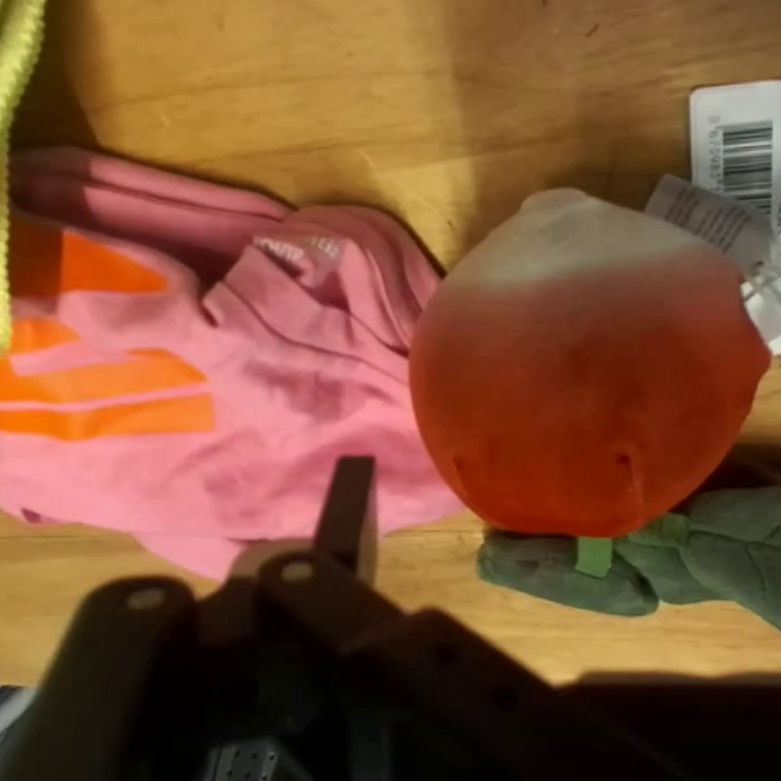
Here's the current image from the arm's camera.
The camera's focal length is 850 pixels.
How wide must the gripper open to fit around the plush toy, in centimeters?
7

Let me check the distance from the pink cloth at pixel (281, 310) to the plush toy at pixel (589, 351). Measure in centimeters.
8

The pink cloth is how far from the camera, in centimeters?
21

